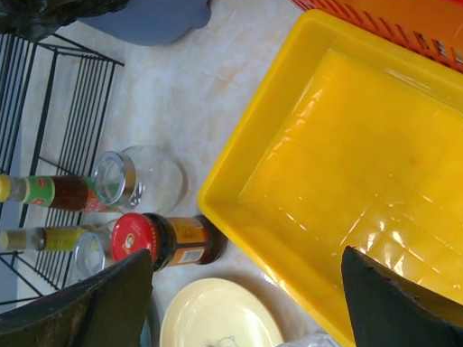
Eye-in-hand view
Would nudging the bottle at <68, 192> rightward in the camera's view give it more room from the red-lidded jar?
Answer:
no
If the goal is to get the bottle at <68, 192> nearer the photo's vertical midline, should I tap its left or right side?
Answer:
left
